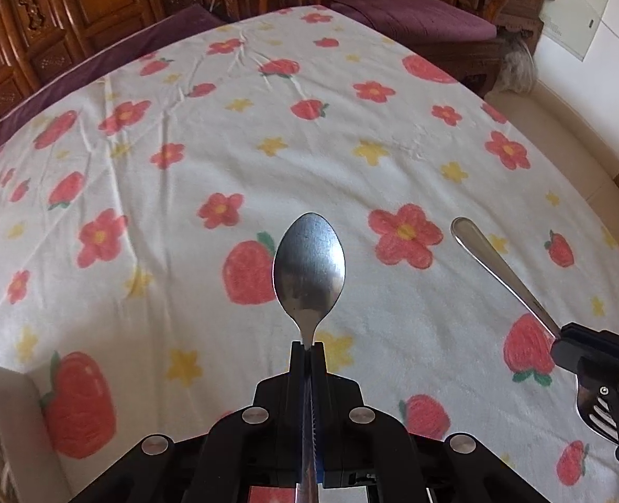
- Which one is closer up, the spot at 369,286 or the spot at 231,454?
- The spot at 231,454.
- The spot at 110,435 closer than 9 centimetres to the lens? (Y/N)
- N.
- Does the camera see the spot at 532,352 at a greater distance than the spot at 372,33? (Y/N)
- N.
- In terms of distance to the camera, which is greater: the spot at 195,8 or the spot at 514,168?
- The spot at 195,8.
